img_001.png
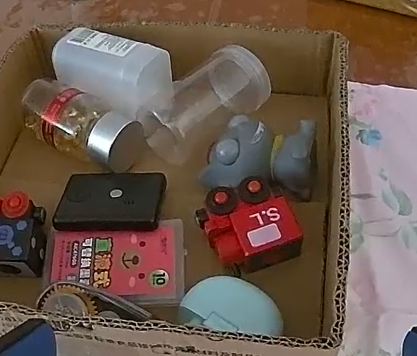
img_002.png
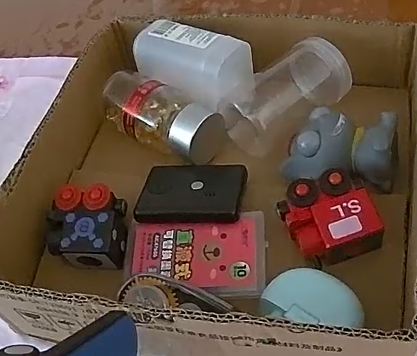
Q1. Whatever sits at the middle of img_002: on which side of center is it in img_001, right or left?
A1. left

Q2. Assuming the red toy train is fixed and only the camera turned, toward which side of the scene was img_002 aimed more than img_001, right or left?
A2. left

